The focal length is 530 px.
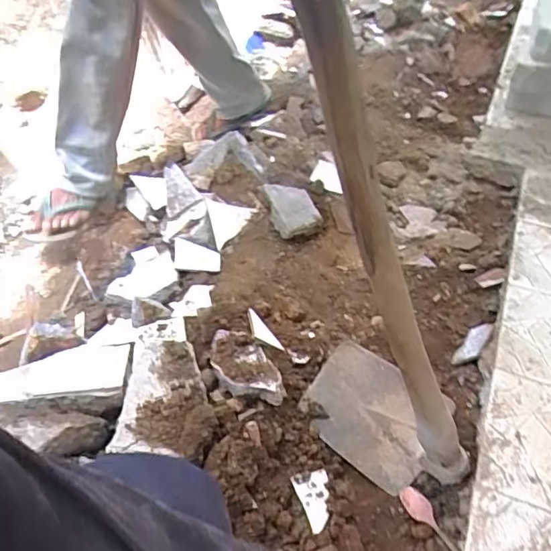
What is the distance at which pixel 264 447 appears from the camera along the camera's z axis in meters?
0.746

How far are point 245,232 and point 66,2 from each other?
0.652 metres

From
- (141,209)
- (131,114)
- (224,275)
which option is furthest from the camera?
(131,114)

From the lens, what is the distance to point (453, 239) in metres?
1.159

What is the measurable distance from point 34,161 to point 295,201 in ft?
2.181

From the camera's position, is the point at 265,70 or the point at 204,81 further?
the point at 265,70

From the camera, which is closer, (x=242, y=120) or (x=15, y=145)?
(x=15, y=145)

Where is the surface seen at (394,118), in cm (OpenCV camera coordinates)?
(34.8, -45.8, 153.7)

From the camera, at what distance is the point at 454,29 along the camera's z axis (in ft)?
6.519

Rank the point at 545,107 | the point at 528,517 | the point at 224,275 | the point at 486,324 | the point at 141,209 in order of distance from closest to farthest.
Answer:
the point at 528,517
the point at 486,324
the point at 224,275
the point at 141,209
the point at 545,107

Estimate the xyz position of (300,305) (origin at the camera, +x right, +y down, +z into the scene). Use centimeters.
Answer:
(4.8, 5.7, 101.0)

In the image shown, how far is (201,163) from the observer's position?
1.169m

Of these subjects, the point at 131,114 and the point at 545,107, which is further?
the point at 131,114

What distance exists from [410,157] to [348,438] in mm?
819

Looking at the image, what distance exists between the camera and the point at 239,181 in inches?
46.36

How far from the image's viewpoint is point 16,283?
3.668 feet

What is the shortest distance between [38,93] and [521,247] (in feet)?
3.633

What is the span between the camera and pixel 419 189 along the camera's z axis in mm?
1289

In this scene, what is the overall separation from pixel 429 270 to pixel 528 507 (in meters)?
0.535

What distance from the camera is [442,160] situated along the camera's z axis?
1351 millimetres

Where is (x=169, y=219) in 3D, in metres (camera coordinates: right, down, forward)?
(-0.233, -0.124, 1.160)

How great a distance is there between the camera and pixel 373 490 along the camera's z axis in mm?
772

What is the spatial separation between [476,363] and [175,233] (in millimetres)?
656
